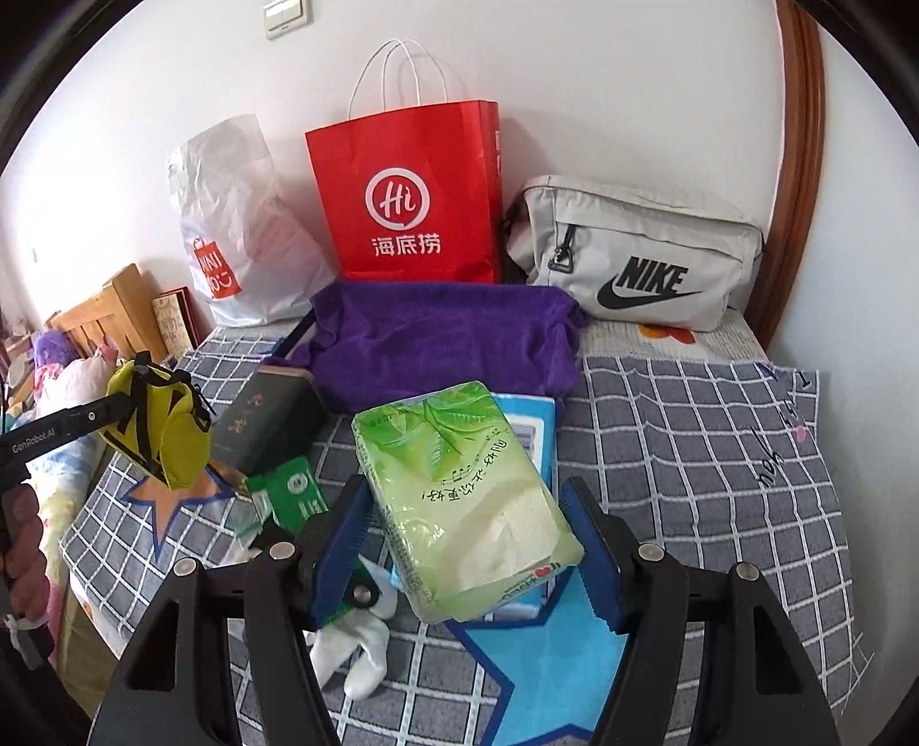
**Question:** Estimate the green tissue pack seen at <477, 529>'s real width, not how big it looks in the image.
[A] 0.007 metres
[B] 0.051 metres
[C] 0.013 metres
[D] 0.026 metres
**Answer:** B

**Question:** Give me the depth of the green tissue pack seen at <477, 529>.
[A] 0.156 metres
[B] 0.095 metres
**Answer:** B

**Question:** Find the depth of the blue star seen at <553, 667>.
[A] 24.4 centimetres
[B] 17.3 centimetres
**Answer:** B

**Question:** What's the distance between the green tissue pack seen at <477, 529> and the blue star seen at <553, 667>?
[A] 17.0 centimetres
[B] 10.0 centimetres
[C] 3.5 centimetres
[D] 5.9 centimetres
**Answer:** A

